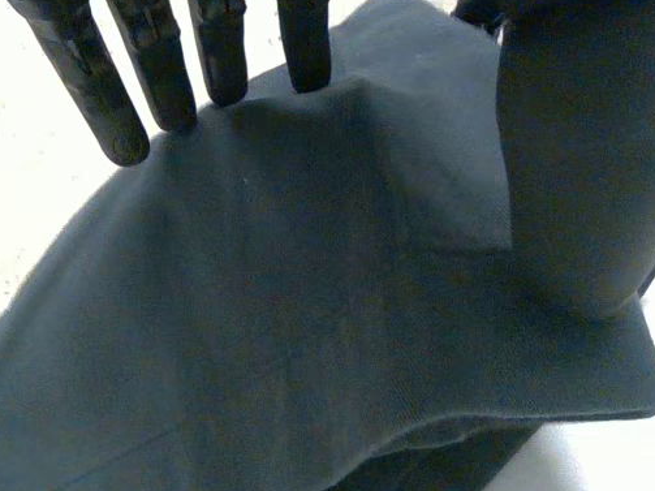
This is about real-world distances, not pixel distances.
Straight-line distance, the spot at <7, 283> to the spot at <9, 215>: 7.6 centimetres.
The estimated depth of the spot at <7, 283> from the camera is 55.0 centimetres.
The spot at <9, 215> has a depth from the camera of 55.5 centimetres.
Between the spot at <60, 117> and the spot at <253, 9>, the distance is 35.7 centimetres.
